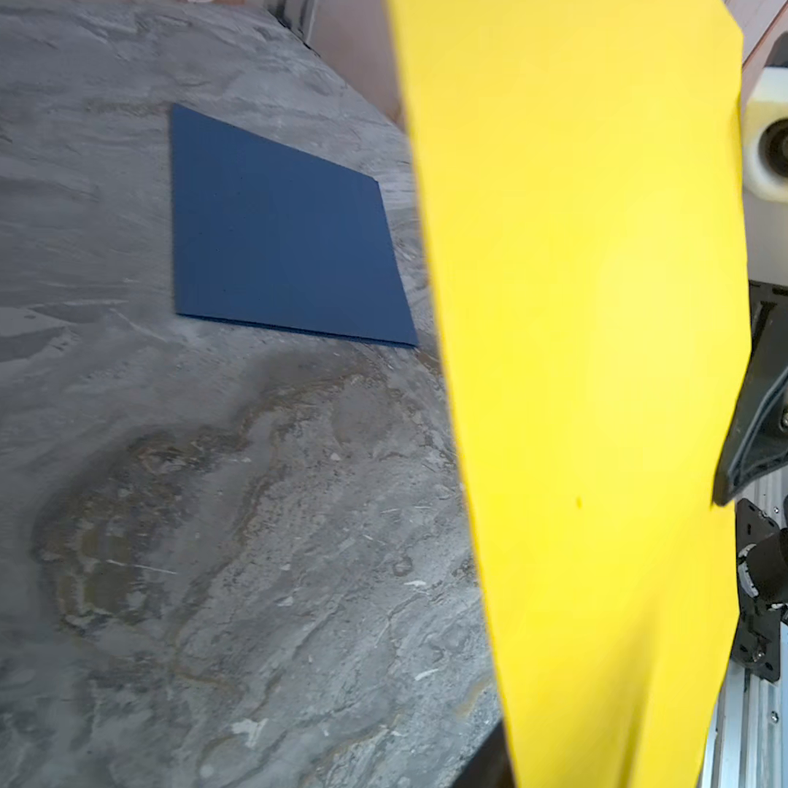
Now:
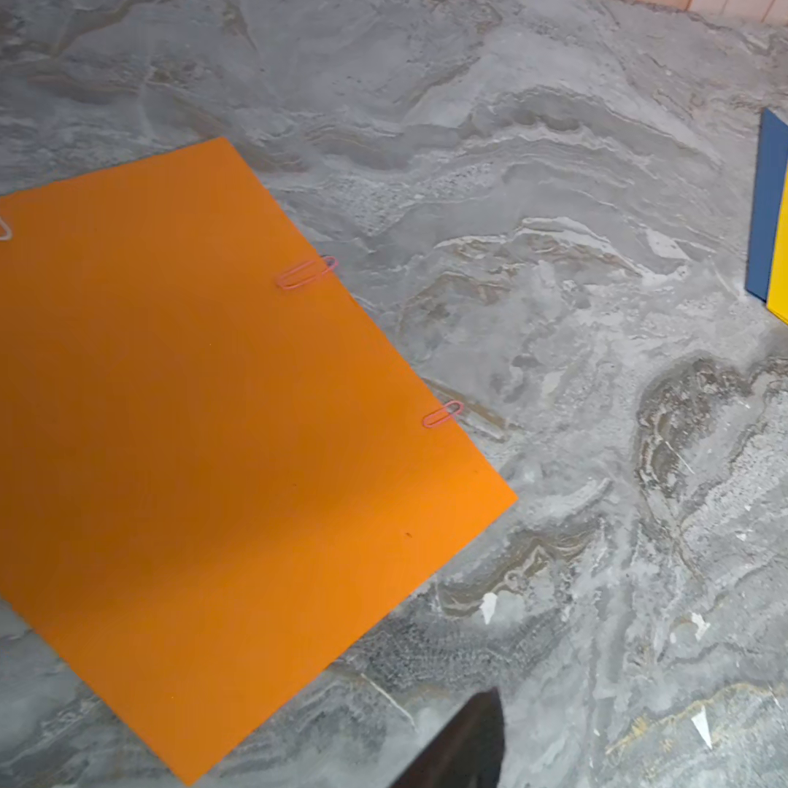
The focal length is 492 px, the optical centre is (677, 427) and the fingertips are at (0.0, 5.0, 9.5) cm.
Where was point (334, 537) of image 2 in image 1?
out of view
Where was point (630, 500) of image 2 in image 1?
[60, 662]
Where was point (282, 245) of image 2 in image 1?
out of view
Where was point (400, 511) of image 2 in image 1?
out of view
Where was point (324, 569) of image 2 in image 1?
out of view
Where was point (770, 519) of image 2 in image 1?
[326, 562]
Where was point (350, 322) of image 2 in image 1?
out of view
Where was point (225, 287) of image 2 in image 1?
out of view
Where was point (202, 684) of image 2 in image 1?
out of view
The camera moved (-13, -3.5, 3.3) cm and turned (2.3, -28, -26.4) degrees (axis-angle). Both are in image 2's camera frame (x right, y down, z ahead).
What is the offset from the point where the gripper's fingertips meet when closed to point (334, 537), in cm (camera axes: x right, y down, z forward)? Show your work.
Same point in image 1: out of view, so can't triangulate
Depth by eye ≈ 21.1 cm
Right of the camera ≈ -14.7 cm
Down from the camera ≈ 4.4 cm
From the fingertips = (right, down, depth) − fingertips = (-14.7, 4.4, 21.1) − (0.0, 5.0, 9.5) = (-14.7, -0.6, 11.6) cm
If I closed now, would that point be between the fingertips? no
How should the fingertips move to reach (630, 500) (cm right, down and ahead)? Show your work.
Same point in image 1: (60, 662)
Lens distortion: small
Without the rotation = (60, 662) rotated by (-2.3, 28, 26.4) degrees = (432, 444)
Shift in x = 432 − 630 = -198 px
Pixels from centre = 432 − 677 = -245 px
Depth = (focal length × move right − pixels from centre × move ahead) / shift = (492 × (-13) − (-245) × 3.3) / (-198) = (-6396 − (-808.5)) / (-198) = -5587.5 / (-198) = 28.2 cm
Right of the camera ≈ -2.7 cm
Down from the camera ≈ 3.9 cm
From the fingertips = (right, down, depth) − fingertips = (-2.7, 3.9, 28.2) − (0.0, 5.0, 9.5) = (-2.7, -1.1, 18.7) cm
If I closed now, would that point be between the fingertips? no
